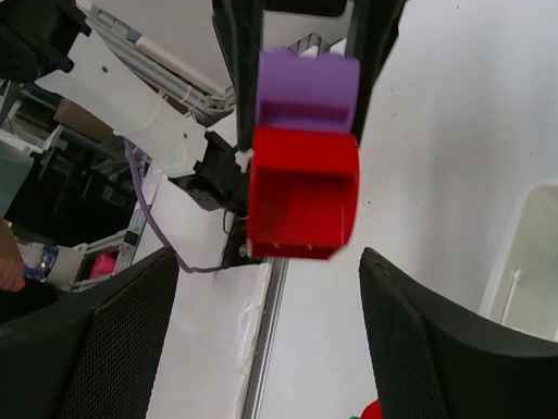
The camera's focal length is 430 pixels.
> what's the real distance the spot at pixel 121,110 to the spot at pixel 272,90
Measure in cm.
35.7 centimeters
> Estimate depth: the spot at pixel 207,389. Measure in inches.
22.4 inches
